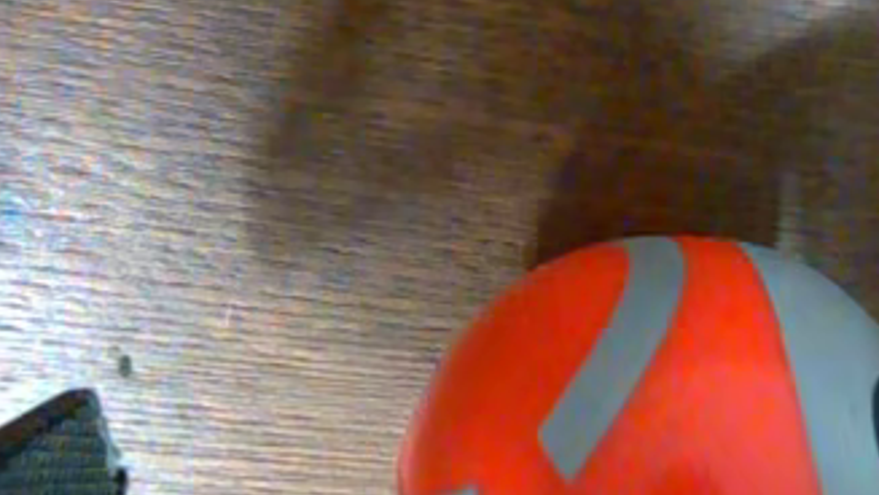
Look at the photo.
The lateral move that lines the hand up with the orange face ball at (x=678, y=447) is 0.5 inches right.
